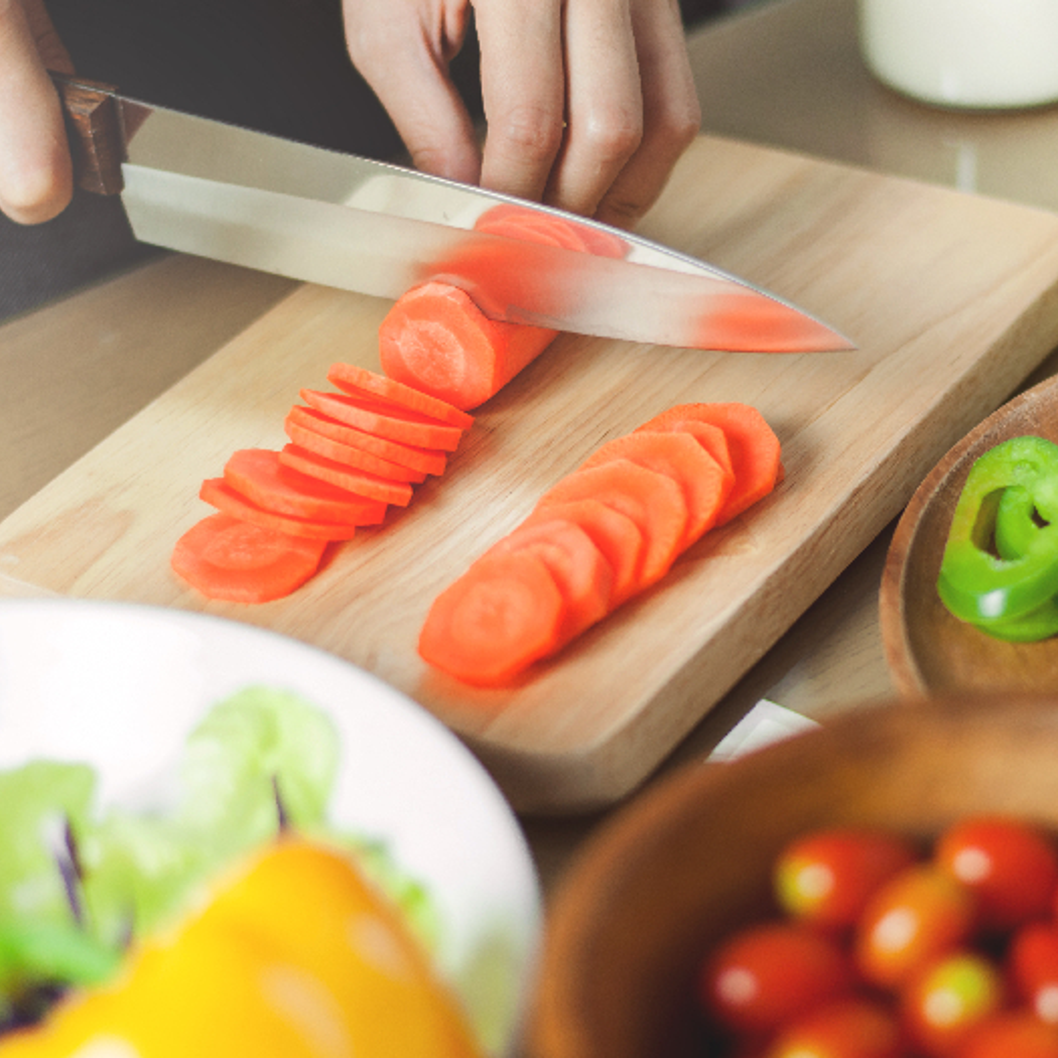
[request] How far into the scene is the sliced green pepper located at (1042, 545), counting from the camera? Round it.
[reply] 43 centimetres
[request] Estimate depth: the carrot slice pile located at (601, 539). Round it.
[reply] 45 centimetres
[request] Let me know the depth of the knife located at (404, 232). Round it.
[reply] 52 centimetres
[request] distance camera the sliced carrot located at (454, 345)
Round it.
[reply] 52 centimetres
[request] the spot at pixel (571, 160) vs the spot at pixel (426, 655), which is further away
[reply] the spot at pixel (571, 160)
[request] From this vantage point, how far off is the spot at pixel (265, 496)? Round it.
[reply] 48 centimetres
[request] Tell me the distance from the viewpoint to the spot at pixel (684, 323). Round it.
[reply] 51 centimetres
